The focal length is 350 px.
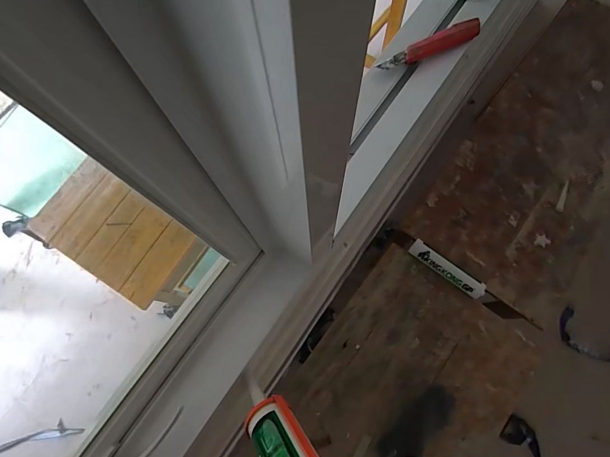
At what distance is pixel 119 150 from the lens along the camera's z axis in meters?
0.16

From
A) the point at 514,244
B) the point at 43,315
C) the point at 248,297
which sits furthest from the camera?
the point at 43,315

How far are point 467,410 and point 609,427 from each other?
3.474ft

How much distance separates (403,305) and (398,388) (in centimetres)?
20.6

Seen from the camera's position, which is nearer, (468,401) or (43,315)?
(468,401)

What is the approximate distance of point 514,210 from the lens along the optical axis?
95.5 centimetres

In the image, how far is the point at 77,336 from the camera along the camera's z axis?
1546 millimetres

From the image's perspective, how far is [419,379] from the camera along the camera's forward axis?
33.54 inches

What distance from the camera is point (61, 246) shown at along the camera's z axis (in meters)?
0.98

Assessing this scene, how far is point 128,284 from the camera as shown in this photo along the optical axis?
958 millimetres

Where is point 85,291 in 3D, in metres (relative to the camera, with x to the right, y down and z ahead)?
(-0.986, 0.288, 1.588)

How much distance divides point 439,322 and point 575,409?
1034 millimetres

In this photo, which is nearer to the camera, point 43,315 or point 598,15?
point 598,15

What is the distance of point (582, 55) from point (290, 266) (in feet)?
3.94

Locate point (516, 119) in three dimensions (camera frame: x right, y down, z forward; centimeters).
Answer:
(62.9, -32.1, 101.4)

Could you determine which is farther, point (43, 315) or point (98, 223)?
point (43, 315)

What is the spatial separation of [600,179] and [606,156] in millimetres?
75

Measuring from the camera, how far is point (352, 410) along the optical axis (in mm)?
843

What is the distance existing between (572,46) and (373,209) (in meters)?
1.02

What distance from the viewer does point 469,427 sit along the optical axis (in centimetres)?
80.3

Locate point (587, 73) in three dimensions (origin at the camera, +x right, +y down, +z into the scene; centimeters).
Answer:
(86.2, -47.1, 103.8)

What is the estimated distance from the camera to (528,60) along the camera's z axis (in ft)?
3.42

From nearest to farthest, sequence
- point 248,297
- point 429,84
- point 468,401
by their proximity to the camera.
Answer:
point 248,297
point 429,84
point 468,401
